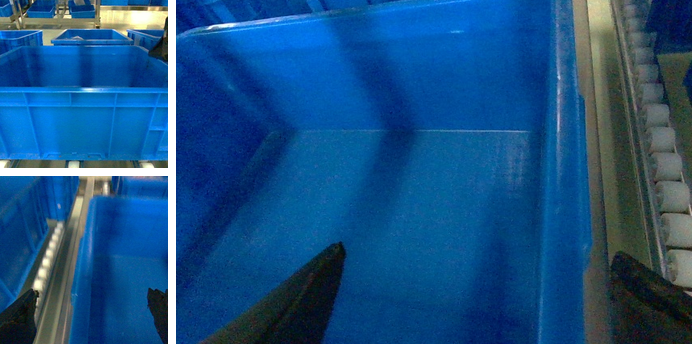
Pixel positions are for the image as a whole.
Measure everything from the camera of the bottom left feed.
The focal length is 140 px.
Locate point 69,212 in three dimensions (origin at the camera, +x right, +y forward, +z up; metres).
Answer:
(-0.059, 0.561, 0.189)

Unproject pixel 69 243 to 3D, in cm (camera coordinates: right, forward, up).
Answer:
(-5.1, 48.4, 5.7)

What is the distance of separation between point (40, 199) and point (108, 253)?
0.790 feet

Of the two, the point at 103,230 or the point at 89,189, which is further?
the point at 89,189

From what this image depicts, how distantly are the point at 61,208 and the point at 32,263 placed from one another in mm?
235

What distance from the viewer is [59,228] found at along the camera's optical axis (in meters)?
0.516

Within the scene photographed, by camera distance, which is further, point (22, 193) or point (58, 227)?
point (58, 227)

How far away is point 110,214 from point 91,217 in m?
0.075

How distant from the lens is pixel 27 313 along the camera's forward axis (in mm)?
79

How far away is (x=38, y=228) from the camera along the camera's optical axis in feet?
1.295

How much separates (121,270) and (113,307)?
0.317ft

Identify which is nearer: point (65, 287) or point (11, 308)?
point (11, 308)

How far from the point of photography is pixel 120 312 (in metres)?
0.290

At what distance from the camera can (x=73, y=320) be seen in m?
0.120

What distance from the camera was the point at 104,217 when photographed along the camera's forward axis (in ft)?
0.986

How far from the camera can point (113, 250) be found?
1.206ft

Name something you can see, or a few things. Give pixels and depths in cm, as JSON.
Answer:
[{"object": "roller rail", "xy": [48, 263], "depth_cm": 40.0}]

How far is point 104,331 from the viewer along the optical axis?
0.268 m
